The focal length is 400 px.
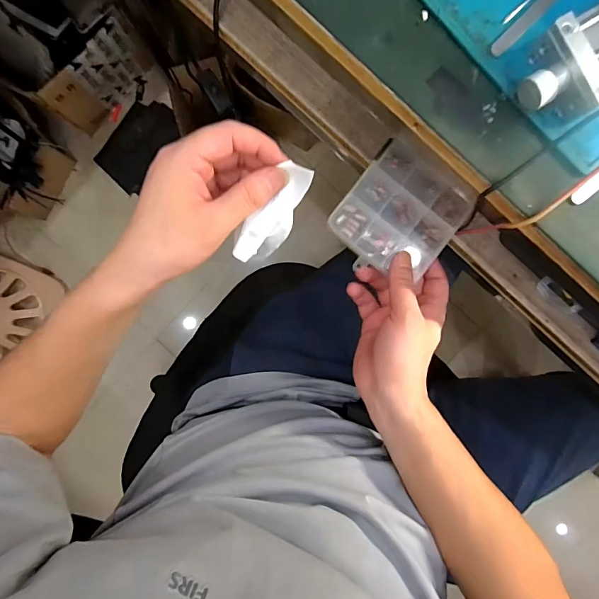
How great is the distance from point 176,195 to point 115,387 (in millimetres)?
922

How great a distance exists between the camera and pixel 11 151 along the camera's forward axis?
0.871m

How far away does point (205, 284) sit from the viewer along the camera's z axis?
1.068 meters

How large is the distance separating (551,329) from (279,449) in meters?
0.310

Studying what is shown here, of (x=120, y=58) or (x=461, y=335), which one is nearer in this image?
(x=120, y=58)

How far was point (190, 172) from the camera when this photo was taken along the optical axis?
0.251 metres

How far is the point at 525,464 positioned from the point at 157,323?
87.1 centimetres

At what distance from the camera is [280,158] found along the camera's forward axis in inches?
10.39

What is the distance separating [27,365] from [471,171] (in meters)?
0.347

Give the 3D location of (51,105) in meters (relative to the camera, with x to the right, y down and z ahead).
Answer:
(-0.520, -0.407, 0.834)

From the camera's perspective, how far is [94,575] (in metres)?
0.207

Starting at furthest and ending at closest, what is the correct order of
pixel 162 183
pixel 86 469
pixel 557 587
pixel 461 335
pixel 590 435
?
pixel 461 335, pixel 86 469, pixel 590 435, pixel 557 587, pixel 162 183

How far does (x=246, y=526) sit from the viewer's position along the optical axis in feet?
0.922

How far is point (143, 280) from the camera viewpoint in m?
0.261

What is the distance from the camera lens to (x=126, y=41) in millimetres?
872

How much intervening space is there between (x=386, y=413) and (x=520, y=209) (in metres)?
0.184

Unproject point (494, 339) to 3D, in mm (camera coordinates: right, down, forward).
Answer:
(517, 106, 1054)

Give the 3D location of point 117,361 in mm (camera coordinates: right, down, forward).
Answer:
(-469, 159, 1023)

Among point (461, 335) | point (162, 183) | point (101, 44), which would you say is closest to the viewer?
point (162, 183)

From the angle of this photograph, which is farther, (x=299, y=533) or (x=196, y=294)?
(x=196, y=294)

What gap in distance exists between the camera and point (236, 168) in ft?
0.932

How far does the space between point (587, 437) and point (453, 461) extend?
32.5 cm

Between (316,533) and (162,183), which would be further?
(316,533)
